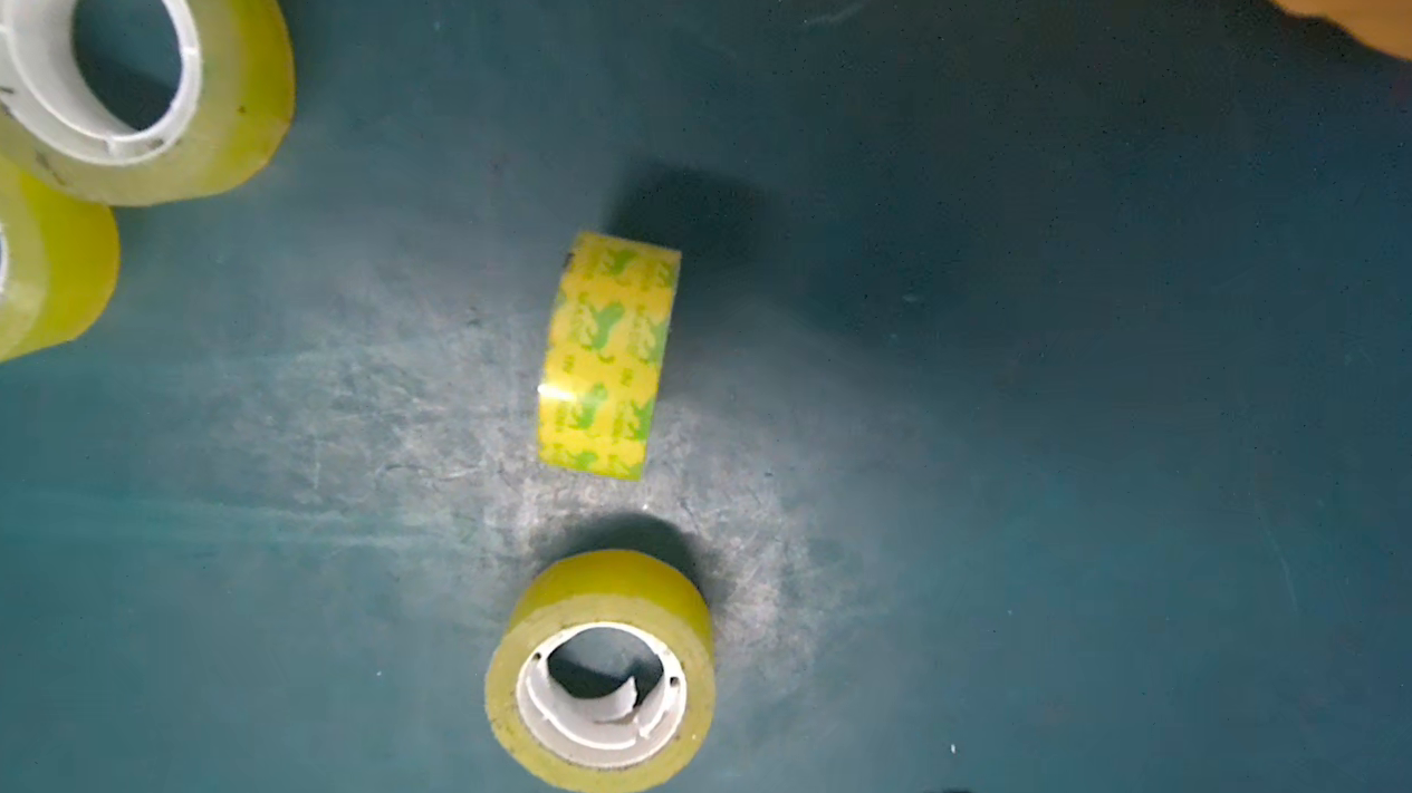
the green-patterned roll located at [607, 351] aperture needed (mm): 19
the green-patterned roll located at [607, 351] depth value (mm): 125
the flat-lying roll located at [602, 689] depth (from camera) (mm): 178
